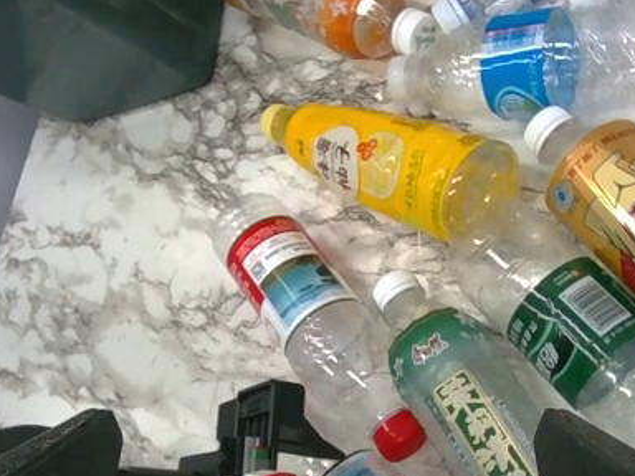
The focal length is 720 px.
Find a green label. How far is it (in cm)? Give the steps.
Location: (576, 319)
Edges: (534, 367), (617, 284)
Apparent size = √((617 - 534)² + (367 - 284)²) = 117 px
Physical size ≈ 6.1 cm
Distance from the camera = focal length · physical size / apparent size = 720 · 6.1 / 117 = 37.5 cm
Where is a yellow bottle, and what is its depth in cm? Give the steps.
Location: (425, 172)
Edges: (375, 209), (402, 118)
Apparent size = √((402 - 375)² + (209 - 118)²) = 95 px
Physical size ≈ 5.8 cm
Distance from the camera = focal length · physical size / apparent size = 720 · 5.8 / 95 = 44.0 cm
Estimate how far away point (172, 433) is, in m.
0.601
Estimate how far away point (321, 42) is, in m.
0.536
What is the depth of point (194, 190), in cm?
63.9
